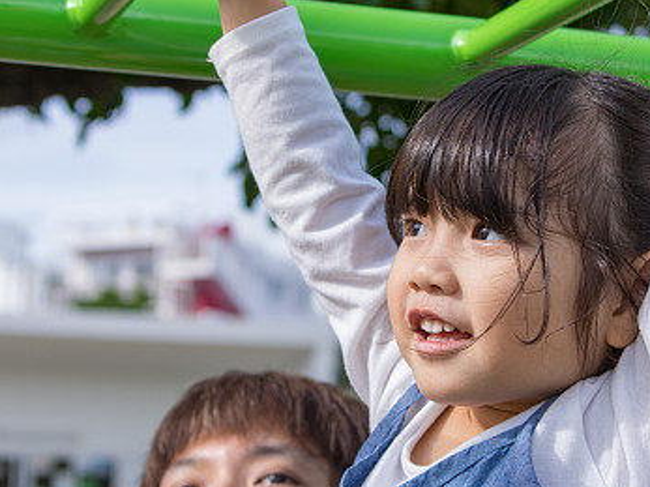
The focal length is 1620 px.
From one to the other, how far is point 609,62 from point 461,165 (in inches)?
10.6

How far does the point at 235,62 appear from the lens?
3.72 feet

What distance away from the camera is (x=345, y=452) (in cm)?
151

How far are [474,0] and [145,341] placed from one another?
14641 millimetres

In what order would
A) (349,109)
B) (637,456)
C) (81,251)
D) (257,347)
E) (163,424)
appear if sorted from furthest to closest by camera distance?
(81,251) → (257,347) → (349,109) → (163,424) → (637,456)

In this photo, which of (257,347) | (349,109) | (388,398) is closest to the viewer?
(388,398)

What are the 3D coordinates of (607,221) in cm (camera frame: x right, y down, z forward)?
(16, -1, 93)

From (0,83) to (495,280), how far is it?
2394 millimetres

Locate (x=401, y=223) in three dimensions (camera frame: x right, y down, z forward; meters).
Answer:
(0.05, -0.01, 1.03)

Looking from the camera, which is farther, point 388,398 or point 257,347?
point 257,347

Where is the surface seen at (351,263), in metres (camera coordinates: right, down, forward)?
(0.02, 0.01, 1.15)

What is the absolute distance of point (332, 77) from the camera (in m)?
1.19

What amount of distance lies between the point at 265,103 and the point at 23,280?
86.5 feet

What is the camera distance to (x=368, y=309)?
3.78ft

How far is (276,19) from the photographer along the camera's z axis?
1124mm

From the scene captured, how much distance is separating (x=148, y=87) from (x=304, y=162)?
75.6 inches

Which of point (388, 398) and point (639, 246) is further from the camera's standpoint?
point (388, 398)

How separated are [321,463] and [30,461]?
16.5 meters

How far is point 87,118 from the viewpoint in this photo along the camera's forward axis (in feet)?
10.9

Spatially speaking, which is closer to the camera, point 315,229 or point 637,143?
point 637,143

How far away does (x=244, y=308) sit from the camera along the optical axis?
38.7 m

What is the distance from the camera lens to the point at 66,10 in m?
1.14

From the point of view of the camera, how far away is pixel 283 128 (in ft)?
3.76
